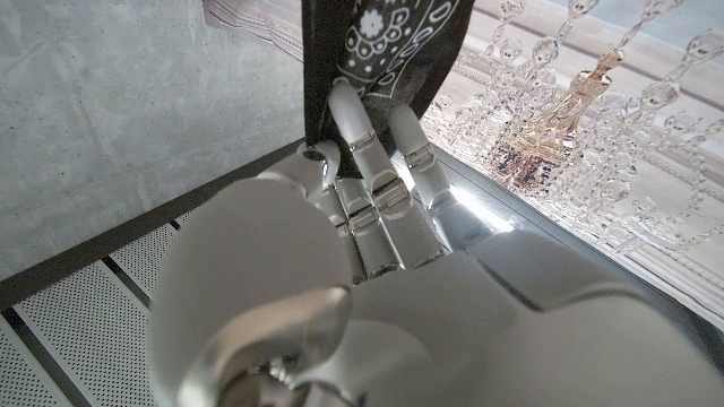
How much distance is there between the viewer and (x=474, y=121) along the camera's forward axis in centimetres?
33.2

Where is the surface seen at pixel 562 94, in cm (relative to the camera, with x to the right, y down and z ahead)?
(22.2, -11.5, 27.2)

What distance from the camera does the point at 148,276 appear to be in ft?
2.606

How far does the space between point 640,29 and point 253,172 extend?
123.1 cm

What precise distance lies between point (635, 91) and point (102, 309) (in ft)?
3.745

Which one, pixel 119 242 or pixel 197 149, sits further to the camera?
pixel 197 149

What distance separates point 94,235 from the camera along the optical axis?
81.0 centimetres

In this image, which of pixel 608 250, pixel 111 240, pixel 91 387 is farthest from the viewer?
pixel 111 240

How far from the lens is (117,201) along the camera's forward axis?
80.8 cm

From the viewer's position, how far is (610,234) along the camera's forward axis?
12.25 inches

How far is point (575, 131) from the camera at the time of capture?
0.938 ft

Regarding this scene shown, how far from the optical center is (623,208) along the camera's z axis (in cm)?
29.2

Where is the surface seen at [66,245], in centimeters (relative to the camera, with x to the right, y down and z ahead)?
(-86.9, 9.9, 75.2)

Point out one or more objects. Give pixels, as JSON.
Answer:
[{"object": "bandana", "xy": [385, 45]}]

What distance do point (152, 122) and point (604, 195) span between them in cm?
104.7

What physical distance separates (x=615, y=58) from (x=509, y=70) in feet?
0.285

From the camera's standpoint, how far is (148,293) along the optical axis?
76.6cm
